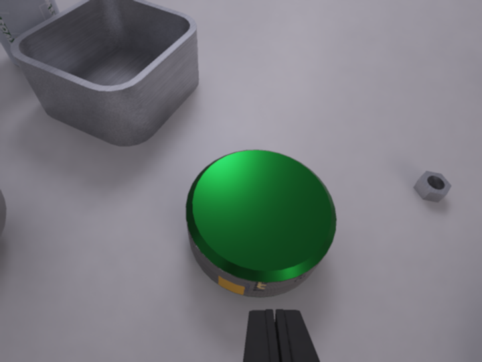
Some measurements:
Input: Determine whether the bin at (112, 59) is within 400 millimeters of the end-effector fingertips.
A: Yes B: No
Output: A
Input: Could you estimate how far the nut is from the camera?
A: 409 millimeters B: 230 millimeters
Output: B
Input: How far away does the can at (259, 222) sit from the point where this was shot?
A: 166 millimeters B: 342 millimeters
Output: A
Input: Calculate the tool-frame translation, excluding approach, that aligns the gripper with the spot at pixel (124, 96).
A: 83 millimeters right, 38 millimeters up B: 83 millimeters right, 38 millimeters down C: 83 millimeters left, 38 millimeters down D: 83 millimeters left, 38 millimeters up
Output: D
